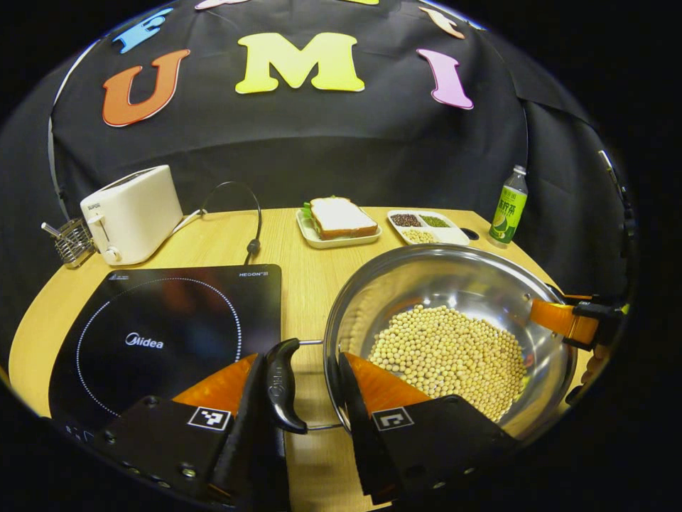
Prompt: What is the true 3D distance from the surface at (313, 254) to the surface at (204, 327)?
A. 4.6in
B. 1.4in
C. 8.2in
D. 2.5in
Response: C.

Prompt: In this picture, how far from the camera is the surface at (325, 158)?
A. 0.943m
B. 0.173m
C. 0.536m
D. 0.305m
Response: C.

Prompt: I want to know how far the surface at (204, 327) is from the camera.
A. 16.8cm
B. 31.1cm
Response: A.

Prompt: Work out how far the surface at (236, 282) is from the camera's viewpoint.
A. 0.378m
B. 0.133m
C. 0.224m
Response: C.

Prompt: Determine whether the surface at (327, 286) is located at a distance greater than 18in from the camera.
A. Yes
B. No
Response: B.

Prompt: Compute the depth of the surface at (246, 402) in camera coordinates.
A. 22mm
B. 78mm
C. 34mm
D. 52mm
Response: B.

